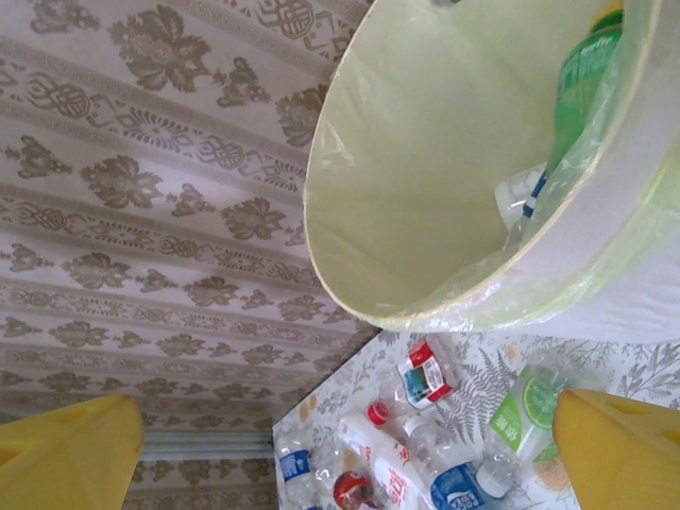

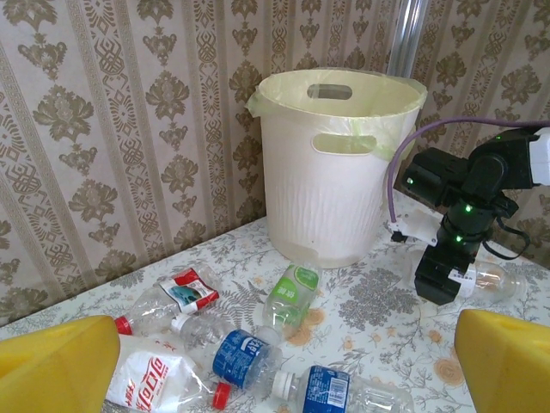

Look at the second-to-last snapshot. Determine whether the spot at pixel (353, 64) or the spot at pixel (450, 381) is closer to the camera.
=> The spot at pixel (353, 64)
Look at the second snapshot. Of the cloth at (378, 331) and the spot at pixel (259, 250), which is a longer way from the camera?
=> The spot at pixel (259, 250)
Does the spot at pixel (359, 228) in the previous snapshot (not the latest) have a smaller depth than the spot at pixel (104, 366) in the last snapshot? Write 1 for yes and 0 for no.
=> 0
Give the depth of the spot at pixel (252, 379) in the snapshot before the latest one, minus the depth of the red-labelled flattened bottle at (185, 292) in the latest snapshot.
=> 0.242 meters
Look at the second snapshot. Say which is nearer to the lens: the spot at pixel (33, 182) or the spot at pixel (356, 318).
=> The spot at pixel (33, 182)
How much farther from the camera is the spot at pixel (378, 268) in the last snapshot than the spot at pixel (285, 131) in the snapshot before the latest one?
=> 0.236 meters
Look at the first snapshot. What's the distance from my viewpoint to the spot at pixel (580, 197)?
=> 0.151 meters
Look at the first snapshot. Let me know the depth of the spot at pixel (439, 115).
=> 0.376 meters
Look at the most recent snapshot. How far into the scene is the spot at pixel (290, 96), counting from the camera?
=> 0.636 meters
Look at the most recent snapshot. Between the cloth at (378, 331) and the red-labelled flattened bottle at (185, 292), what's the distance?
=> 0.307 meters
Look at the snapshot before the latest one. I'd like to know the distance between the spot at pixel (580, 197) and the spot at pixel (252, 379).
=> 0.710 meters
